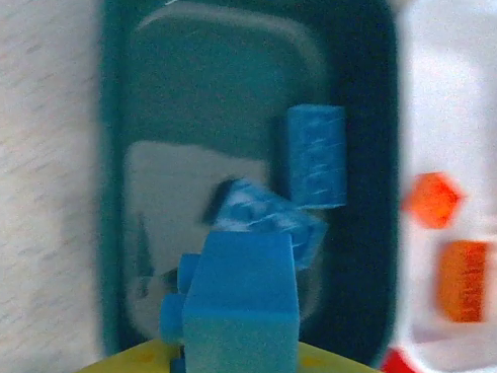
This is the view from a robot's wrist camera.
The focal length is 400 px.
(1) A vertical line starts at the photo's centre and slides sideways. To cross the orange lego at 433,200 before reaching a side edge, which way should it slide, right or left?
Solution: Right.
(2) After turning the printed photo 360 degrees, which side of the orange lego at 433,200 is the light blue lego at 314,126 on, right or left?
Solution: Left.
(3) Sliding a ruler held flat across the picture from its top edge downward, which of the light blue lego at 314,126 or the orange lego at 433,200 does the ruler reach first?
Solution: The light blue lego.
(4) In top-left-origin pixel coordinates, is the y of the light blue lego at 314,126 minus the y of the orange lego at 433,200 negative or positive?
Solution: Negative.
